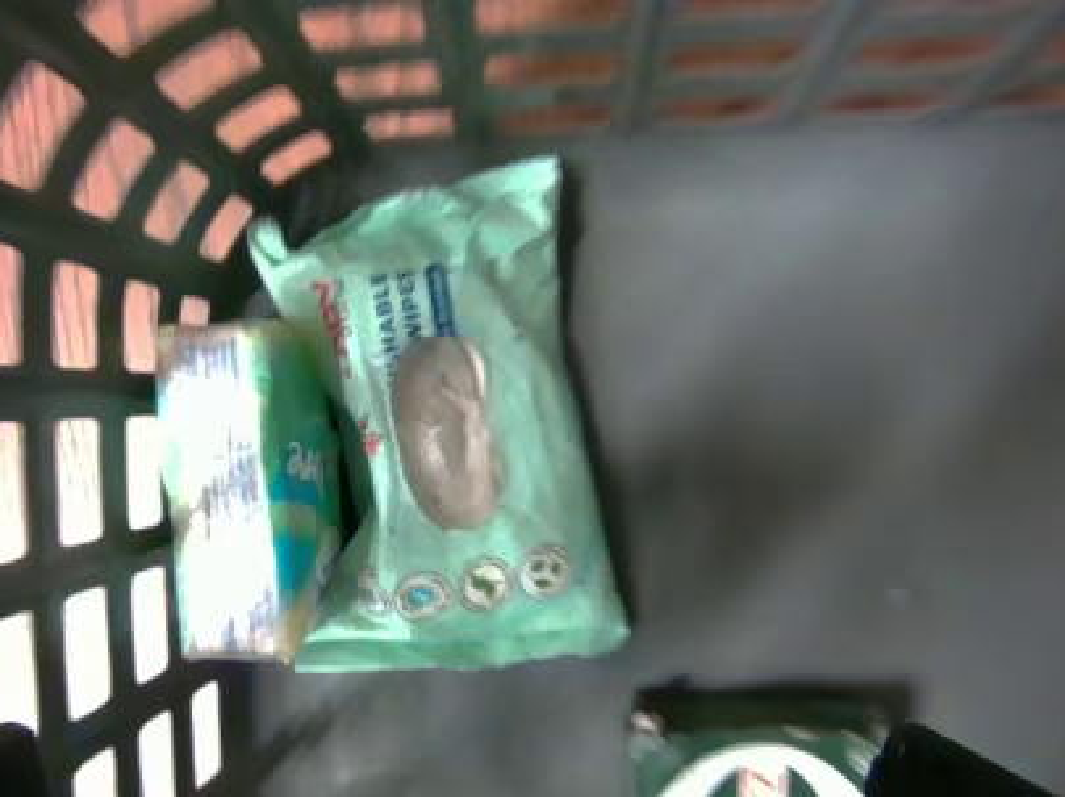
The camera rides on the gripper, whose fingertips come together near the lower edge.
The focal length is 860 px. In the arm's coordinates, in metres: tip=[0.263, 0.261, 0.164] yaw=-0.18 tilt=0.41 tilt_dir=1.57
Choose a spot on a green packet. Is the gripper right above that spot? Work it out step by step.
Green packet: at (469, 587)
Spot straight below the gripper: (479, 591)
Offset right in the image ≈ -0.002 m
Offset up in the image ≈ 0.001 m
Image right, in the arm's axes = (cos(yaw), sin(yaw)) = (cos(-0.18), sin(-0.18)) = (0.984, -0.179)
Image up, in the arm's axes = (-sin(yaw), cos(yaw)) = (0.179, 0.984)
Move = offset right · image right + offset up · image up = -0.002 · (0.984, -0.179) + 0.001 · (0.179, 0.984) = (-0.002, 0.001) m
Goal = tip + move = (0.263, 0.261) + (-0.002, 0.001) = (0.261, 0.262) m
Distance to move = √((-0.002)² + 0.001²) = 0.002 m
Lined up (within 0.02 m)? 0.002 < 0.02, so yes
